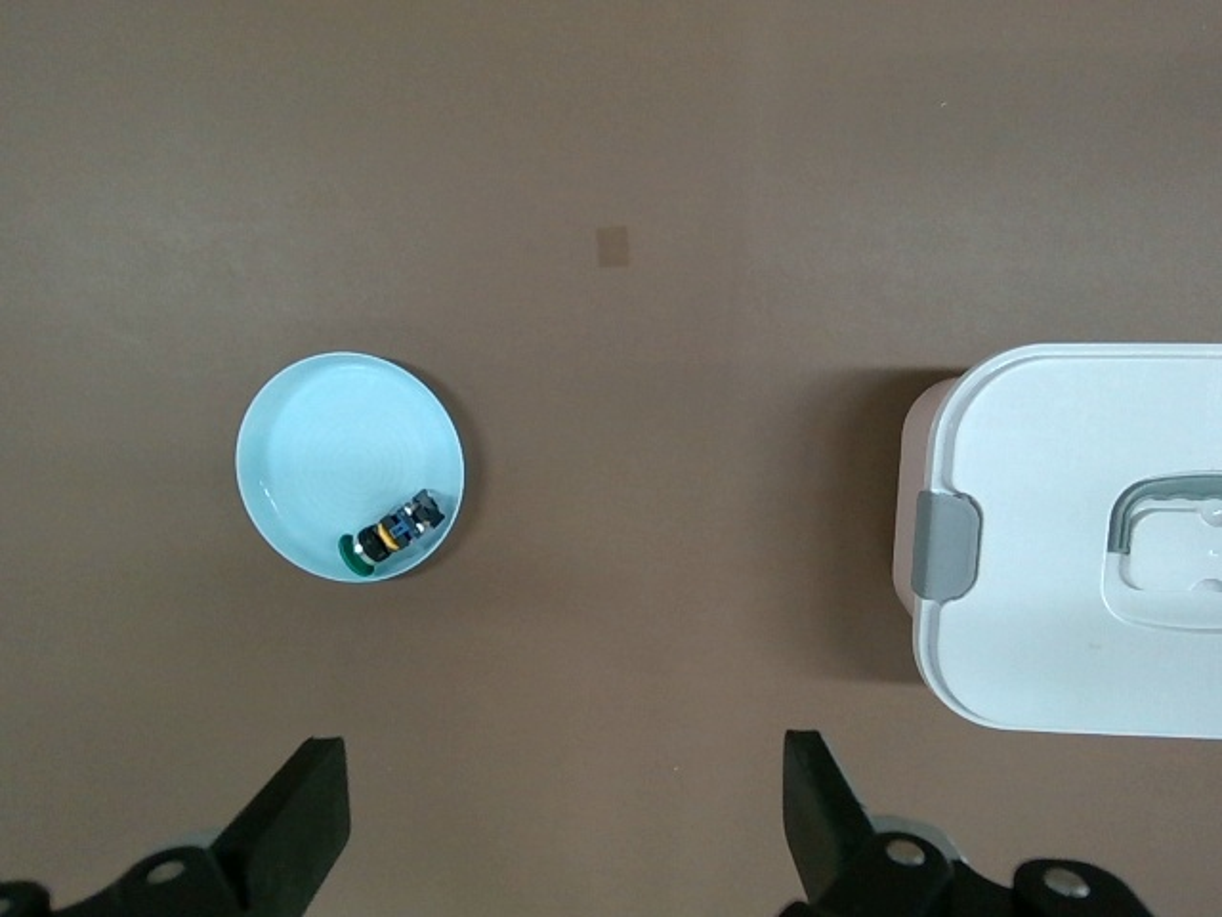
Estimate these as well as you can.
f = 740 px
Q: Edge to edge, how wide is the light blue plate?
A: Something like 18 cm.
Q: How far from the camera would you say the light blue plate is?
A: Close to 60 cm.
